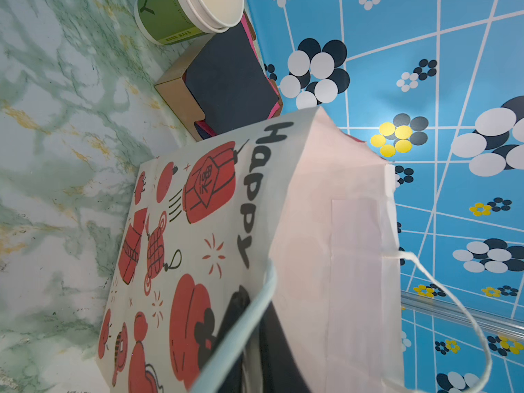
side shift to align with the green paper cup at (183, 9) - 7 centimetres to the left
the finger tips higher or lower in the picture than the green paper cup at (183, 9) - lower
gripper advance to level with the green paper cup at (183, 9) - 24 centimetres
